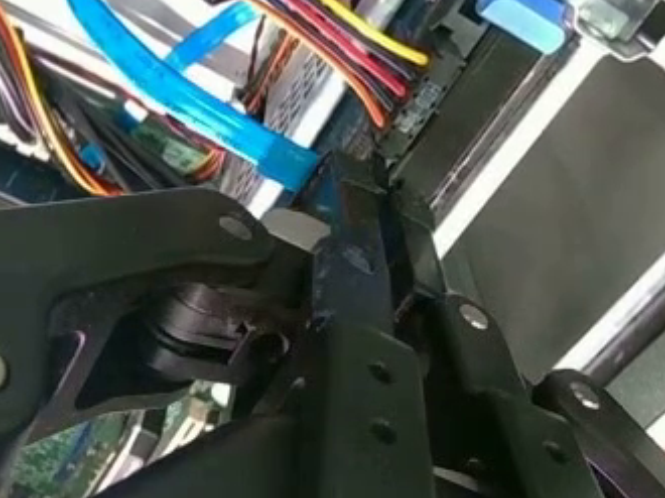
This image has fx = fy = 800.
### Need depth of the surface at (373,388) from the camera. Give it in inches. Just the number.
3.4

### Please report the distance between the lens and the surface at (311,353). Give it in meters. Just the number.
0.093

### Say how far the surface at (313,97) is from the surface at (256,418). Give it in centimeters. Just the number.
10.6

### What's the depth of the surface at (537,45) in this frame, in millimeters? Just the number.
151

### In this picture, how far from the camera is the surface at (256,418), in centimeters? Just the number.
8.6

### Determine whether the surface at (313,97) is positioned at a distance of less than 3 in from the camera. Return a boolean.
False

